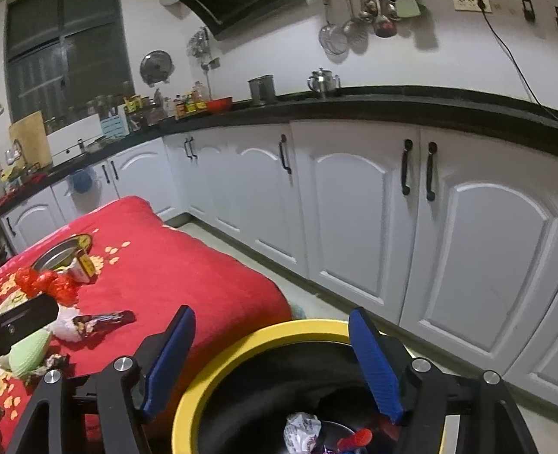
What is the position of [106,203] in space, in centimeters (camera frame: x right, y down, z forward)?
(-110.5, -16.9, 144.7)

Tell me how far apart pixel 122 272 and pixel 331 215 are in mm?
584

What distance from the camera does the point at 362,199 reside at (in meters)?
0.662

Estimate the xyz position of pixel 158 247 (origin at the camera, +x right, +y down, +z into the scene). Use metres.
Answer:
(-0.204, 0.032, 0.415)

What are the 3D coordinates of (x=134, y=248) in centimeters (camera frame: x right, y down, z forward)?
(-25.7, 3.6, 42.3)

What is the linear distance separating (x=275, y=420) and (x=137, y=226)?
1.520 feet

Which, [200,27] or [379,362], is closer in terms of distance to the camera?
[379,362]

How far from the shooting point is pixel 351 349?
0.286 metres

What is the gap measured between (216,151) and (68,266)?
0.908 meters

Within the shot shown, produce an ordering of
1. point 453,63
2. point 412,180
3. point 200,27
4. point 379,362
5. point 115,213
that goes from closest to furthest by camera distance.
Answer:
point 379,362 → point 412,180 → point 115,213 → point 453,63 → point 200,27

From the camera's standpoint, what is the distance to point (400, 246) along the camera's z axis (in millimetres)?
625

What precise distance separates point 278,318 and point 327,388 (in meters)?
0.145

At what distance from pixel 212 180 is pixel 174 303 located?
1.080 meters

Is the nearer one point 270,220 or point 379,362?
point 379,362

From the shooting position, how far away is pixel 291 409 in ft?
1.189

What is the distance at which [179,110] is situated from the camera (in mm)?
1966

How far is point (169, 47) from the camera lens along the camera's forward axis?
183.3 centimetres

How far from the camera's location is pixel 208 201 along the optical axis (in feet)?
4.789

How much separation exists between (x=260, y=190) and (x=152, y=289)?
28.82 inches

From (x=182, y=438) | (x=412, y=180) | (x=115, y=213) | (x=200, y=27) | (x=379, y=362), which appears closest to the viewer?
(x=379, y=362)

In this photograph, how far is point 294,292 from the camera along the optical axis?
1103 mm

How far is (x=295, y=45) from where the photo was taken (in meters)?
1.182

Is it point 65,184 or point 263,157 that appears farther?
point 65,184
